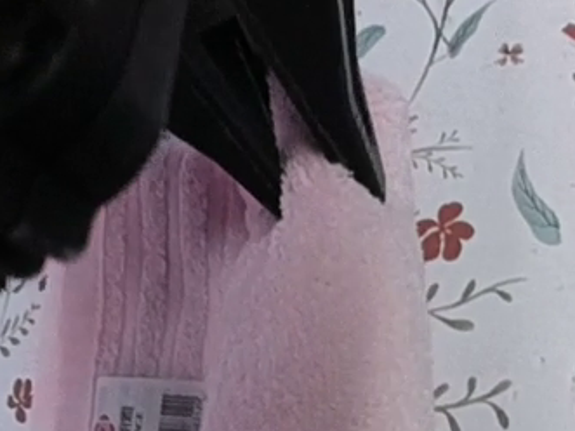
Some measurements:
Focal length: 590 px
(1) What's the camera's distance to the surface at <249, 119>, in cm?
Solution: Its depth is about 13.0 centimetres.
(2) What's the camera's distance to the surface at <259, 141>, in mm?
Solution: The surface at <259, 141> sits about 131 millimetres away.
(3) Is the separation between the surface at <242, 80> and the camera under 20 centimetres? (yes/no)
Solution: yes
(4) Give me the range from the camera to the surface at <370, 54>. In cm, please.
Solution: About 20.9 centimetres from the camera.
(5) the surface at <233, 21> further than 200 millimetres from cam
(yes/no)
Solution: no
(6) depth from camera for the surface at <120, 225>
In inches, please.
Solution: Depth: 7.7 inches.
